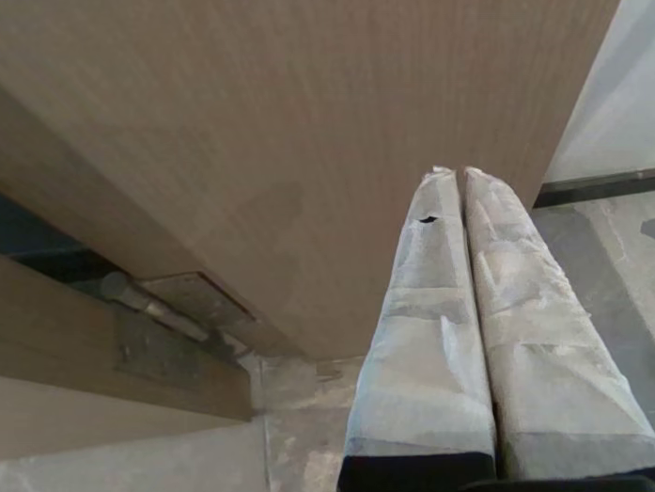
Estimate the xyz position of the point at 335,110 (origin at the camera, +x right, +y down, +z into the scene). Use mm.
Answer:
(4, -47, 211)

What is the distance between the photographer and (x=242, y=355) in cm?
66.3

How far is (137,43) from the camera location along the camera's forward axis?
6.83 inches

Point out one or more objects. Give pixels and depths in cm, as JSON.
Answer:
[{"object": "wooden door", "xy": [227, 61], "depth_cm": 18.2}]

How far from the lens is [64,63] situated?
0.181m

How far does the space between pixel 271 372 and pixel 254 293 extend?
0.976ft

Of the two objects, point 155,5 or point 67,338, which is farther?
point 67,338

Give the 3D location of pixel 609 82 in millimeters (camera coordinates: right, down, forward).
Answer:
(246, -143, 500)

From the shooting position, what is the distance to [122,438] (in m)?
0.639

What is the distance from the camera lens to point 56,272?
35.0 cm

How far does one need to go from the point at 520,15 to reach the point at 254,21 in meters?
0.075

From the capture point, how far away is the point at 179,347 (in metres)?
0.509

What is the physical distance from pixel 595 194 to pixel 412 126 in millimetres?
581

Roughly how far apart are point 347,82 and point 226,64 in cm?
3.8

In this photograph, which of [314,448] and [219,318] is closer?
[219,318]

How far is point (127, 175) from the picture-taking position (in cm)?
25.2

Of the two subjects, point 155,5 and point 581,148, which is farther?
point 581,148

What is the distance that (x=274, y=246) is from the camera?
13.34 inches
